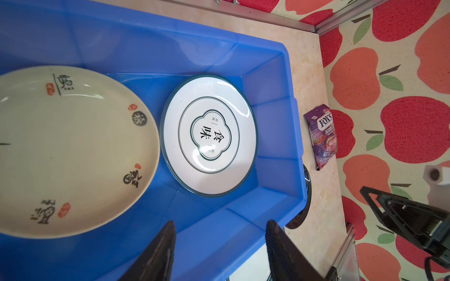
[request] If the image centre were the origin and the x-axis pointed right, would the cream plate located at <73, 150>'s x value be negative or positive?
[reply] negative
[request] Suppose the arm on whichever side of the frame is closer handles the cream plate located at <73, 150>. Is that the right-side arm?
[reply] no
